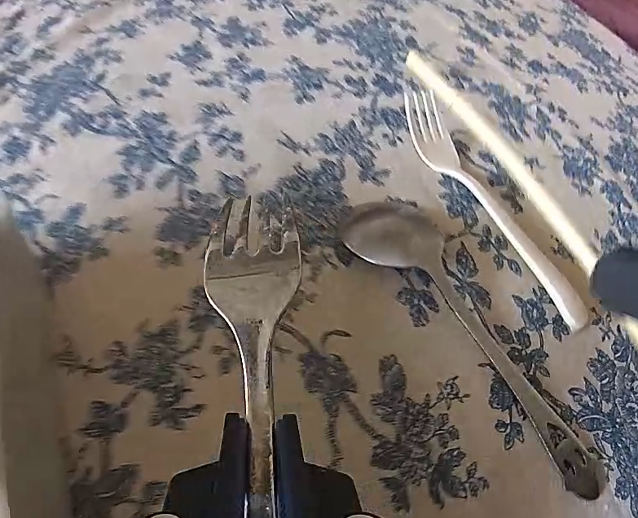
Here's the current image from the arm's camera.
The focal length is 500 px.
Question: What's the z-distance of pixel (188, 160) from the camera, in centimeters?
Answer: 25.2 cm

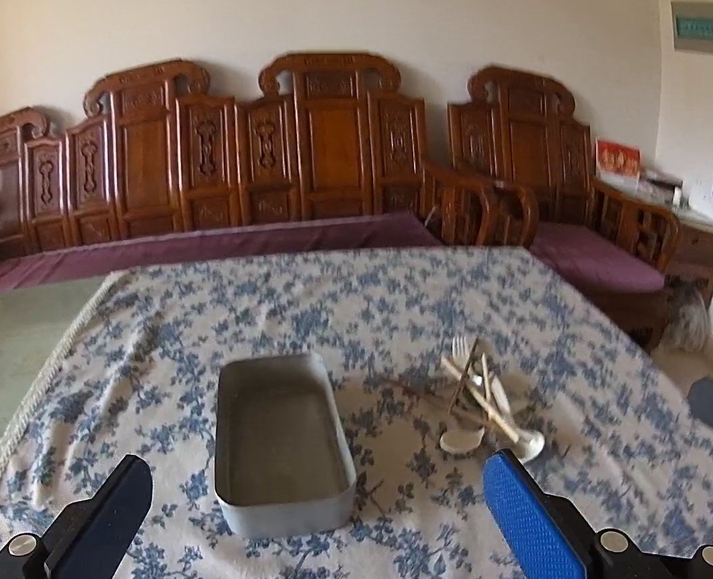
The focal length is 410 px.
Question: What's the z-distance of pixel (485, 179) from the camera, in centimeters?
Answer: 127.9 cm

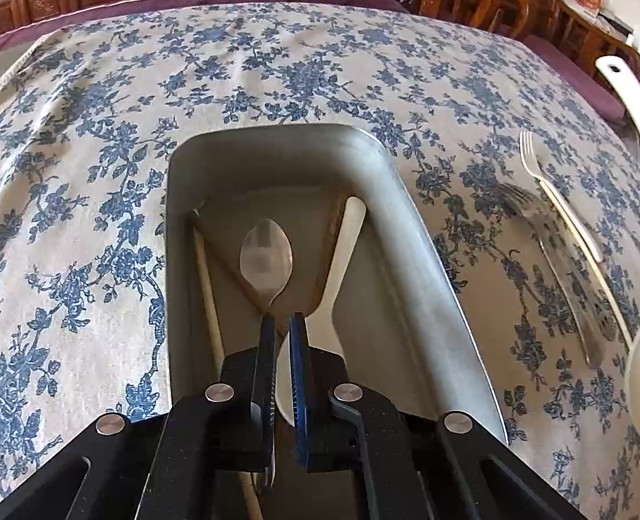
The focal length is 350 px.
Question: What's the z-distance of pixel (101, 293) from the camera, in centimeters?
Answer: 17.8 cm

